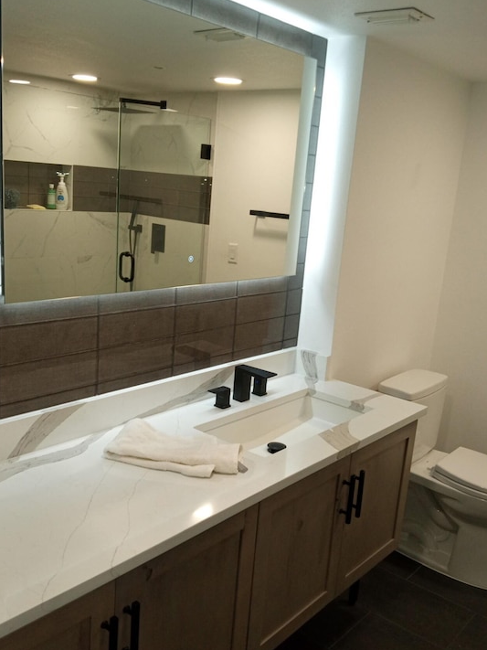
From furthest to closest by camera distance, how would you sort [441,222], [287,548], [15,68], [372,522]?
[441,222]
[372,522]
[287,548]
[15,68]

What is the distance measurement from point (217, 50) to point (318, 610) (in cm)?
191

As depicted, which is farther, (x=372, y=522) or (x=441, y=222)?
(x=441, y=222)

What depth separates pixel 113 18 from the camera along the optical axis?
1.79m

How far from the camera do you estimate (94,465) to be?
1.75 m

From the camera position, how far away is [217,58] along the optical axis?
2134mm

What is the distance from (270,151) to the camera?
2.41m

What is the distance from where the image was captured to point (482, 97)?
10.2 feet

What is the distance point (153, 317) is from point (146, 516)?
777 mm

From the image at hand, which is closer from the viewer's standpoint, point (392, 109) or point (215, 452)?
point (215, 452)

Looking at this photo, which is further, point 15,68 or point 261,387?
point 261,387

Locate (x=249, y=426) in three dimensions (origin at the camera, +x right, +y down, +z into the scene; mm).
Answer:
(23, 370, 2314)

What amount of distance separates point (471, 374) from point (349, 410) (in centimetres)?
114

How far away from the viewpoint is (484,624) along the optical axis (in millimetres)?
2568

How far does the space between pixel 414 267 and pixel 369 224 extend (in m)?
0.52

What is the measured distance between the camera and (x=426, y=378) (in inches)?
122

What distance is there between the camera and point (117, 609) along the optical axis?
1.38 meters

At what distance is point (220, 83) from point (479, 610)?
91.9 inches

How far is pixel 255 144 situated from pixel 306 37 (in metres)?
0.46

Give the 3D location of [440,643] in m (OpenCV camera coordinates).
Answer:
(0.76, 1.22, 2.43)

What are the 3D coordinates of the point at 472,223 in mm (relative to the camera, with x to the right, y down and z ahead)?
(1162, -513, 3242)

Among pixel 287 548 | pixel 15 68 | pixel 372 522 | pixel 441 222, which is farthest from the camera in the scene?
pixel 441 222

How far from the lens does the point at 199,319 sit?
7.55 ft
